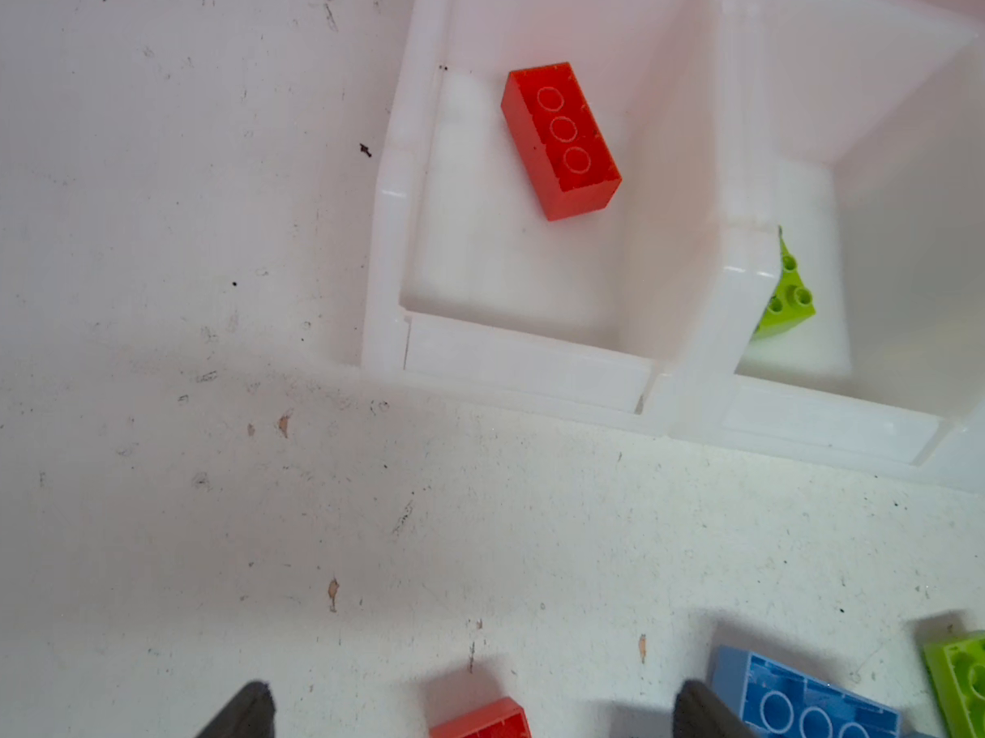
> If one person said the lime green lego at (974, 676) is left of the red rectangular plastic brick at (558, 137) and another said the red rectangular plastic brick at (558, 137) is left of the lime green lego at (974, 676), which claim would be right, the second claim or the first claim?
Options: the first claim | the second claim
the second claim
> If you scanned the image starting at its right edge, which would you reach last, the red rectangular plastic brick at (558, 137) or the lime green lego at (974, 676)?
Options: the lime green lego | the red rectangular plastic brick
the red rectangular plastic brick
